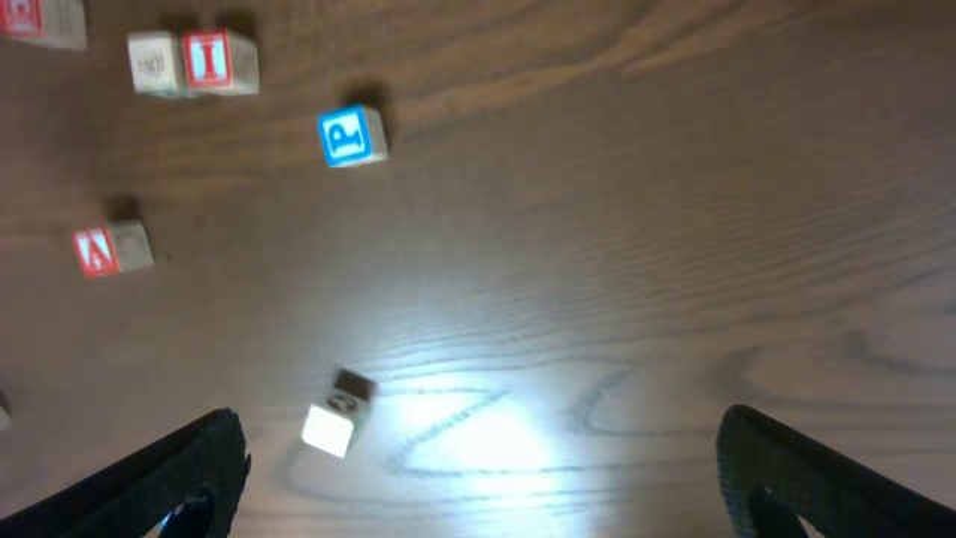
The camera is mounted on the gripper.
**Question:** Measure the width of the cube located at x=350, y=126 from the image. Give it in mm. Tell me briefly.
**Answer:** About 39 mm, judging by the image.

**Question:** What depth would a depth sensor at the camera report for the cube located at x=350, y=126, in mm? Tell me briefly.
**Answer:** 283 mm from the camera.

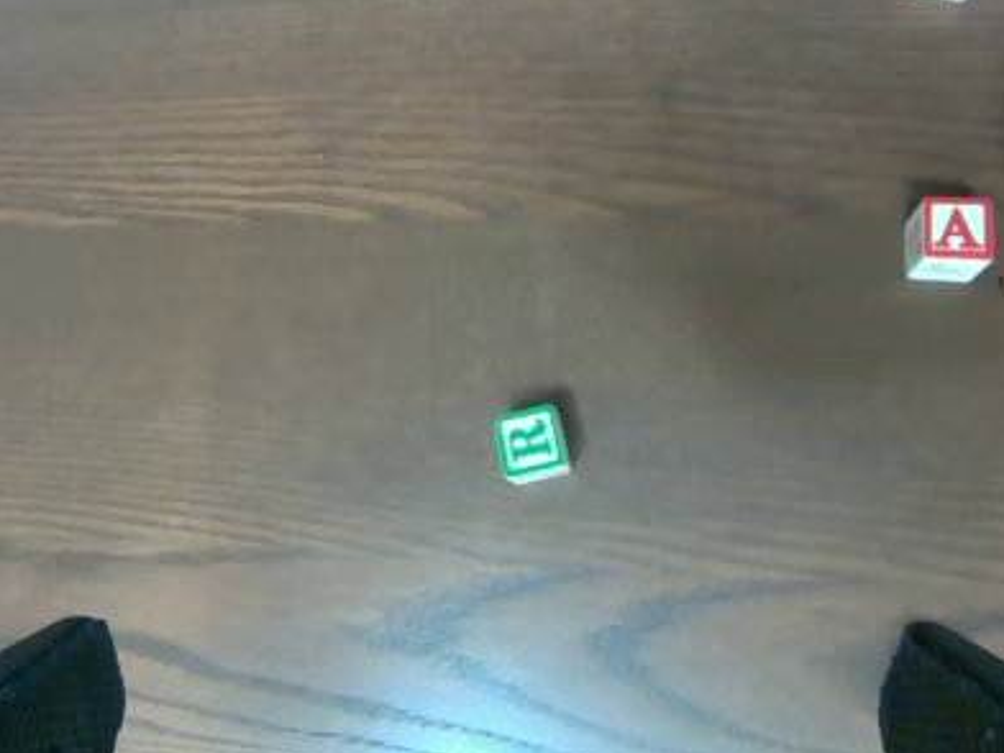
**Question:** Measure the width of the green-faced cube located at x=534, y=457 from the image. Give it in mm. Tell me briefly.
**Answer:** About 30 mm, judging by the image.

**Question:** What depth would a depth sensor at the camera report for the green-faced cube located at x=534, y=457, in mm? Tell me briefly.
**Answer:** 386 mm from the camera.

